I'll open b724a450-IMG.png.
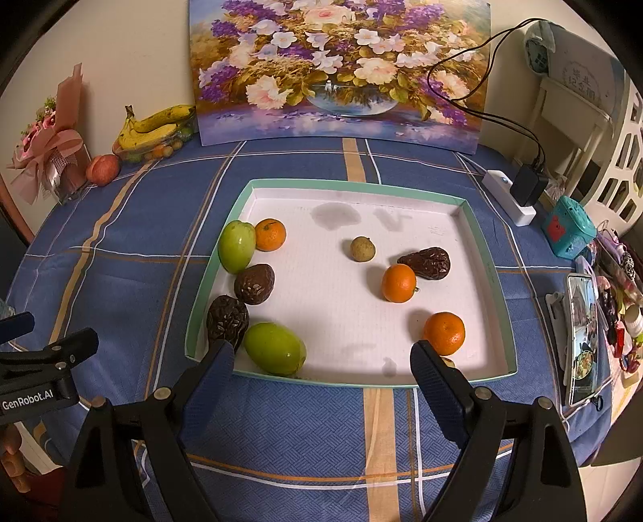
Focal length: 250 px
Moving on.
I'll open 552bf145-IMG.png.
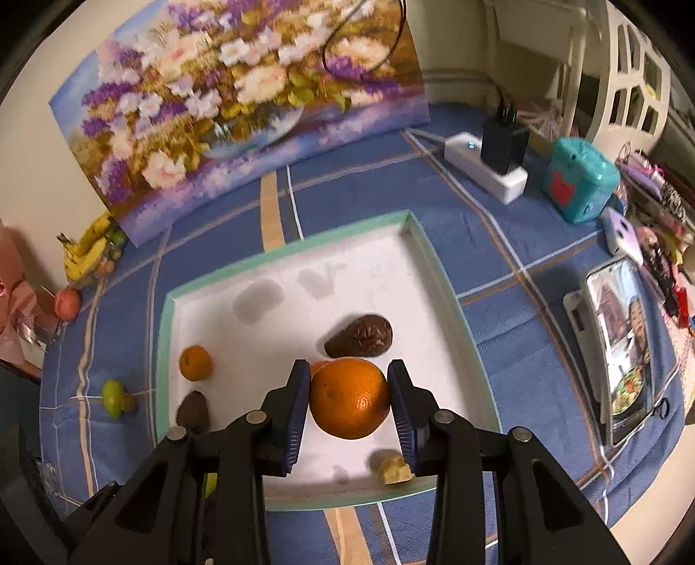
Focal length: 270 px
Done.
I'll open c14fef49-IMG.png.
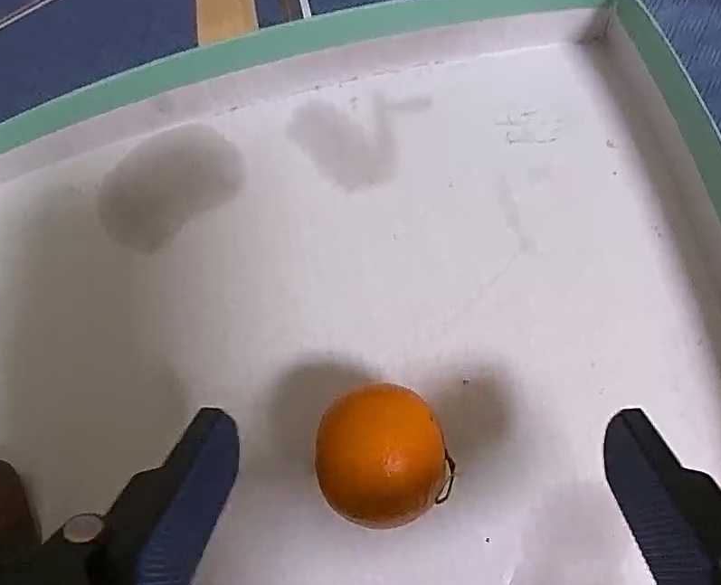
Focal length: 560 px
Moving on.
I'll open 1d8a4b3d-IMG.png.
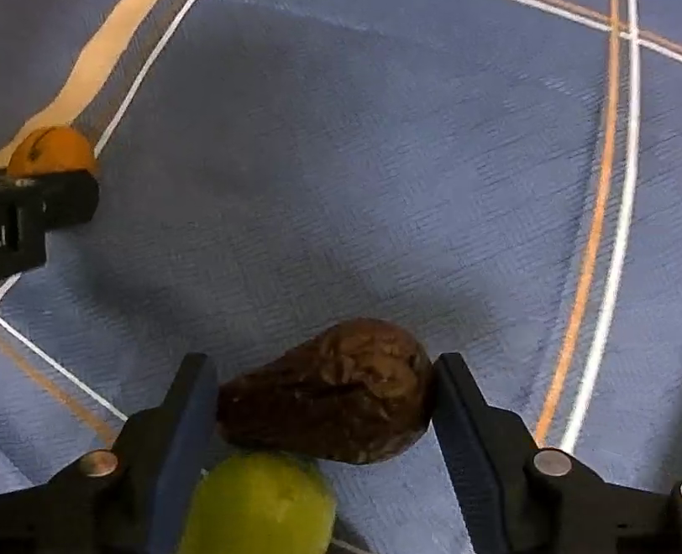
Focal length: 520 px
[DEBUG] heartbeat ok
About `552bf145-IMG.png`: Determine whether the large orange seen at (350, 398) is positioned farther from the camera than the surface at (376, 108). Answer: no
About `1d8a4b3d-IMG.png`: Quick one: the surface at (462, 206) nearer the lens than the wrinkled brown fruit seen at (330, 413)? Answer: no
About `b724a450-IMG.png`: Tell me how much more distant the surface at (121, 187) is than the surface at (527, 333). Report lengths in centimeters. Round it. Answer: My estimate is 15cm.
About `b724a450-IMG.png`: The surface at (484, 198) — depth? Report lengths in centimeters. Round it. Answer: Maybe 33cm.
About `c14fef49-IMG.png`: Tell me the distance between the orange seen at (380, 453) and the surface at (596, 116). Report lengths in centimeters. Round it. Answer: It's about 13cm.
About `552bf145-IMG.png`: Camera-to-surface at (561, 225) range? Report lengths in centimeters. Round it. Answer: It's about 22cm away.
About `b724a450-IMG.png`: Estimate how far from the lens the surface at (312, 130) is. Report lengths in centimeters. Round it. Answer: 41cm.
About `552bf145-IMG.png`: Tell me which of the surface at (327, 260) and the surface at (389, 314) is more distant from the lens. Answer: That would be the surface at (327, 260).
